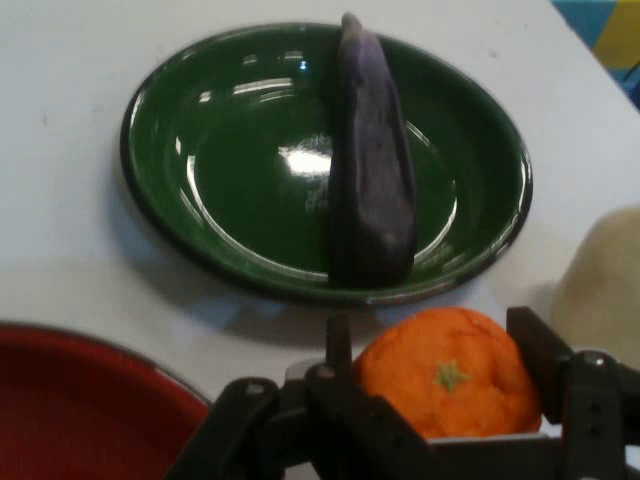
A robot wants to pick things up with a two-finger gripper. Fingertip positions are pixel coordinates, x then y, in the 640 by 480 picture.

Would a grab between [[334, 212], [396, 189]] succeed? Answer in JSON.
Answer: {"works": false, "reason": "too_narrow"}

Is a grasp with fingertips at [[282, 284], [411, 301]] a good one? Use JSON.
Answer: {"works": false, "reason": "too_narrow"}

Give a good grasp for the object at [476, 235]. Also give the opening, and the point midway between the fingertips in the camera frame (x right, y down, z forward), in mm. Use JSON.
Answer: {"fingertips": [[311, 157], [420, 179]], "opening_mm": 64, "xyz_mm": [26, -41, 349]}

